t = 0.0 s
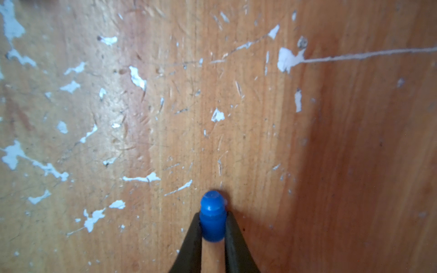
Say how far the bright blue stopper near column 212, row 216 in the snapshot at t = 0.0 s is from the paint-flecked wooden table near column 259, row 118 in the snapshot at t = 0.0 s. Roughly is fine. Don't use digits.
Six centimetres.
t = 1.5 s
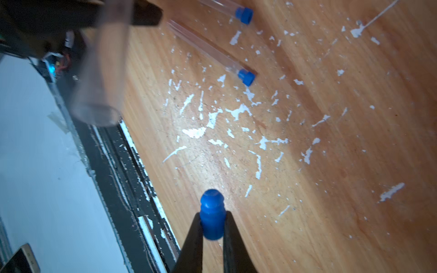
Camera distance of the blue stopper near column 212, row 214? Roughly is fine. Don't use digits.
Eight centimetres.
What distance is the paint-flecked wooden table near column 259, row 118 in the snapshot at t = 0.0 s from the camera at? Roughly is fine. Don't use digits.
Nine centimetres.
